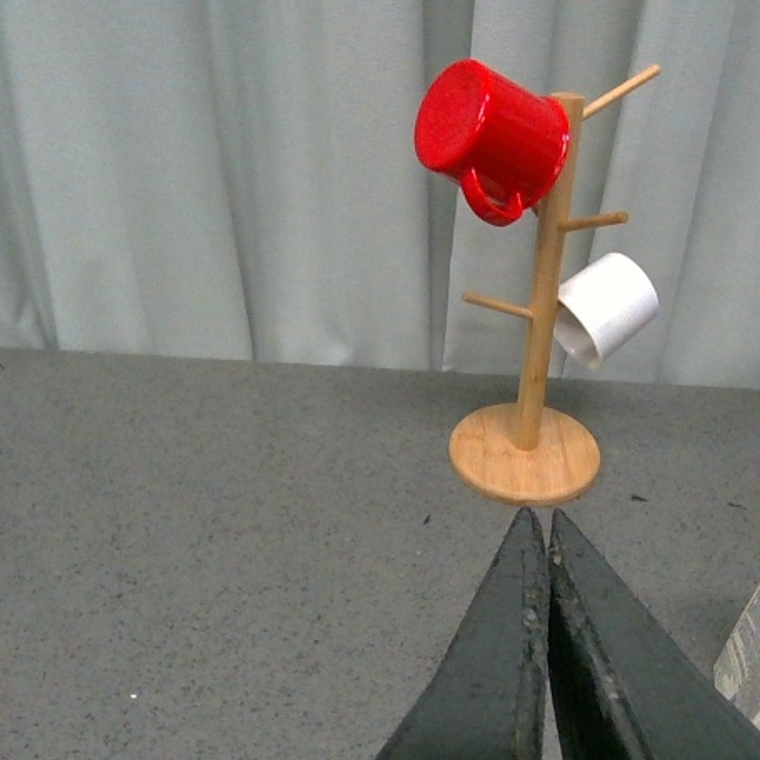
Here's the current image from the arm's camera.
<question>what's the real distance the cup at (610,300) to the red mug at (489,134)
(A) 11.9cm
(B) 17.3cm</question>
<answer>B</answer>
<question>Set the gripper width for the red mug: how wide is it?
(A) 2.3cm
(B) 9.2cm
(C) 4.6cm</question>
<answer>B</answer>
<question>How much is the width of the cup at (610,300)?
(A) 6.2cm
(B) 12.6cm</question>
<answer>A</answer>
